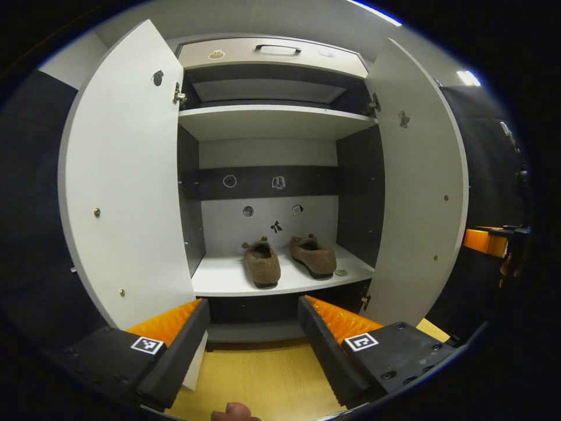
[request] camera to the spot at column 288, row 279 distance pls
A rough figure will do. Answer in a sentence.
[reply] Measured from the camera, the spot at column 288, row 279 is 43 centimetres away.
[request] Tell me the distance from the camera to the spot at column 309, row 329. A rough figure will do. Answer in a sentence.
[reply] The camera is separated from the spot at column 309, row 329 by 11 centimetres.
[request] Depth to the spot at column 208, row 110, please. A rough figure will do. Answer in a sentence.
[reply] From the lens, the spot at column 208, row 110 is about 34 centimetres away.
